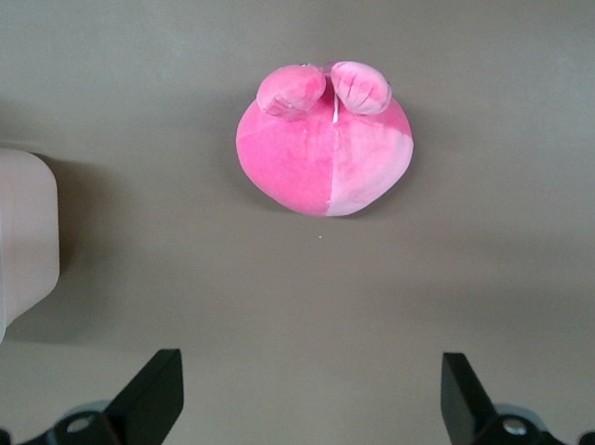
**What's the minimum gripper opening that fits around the toy?**
0.186 m

**Let me know the depth of the tub.**
0.460 m

**What's the distance from my viewpoint to the toy?**
0.409 m

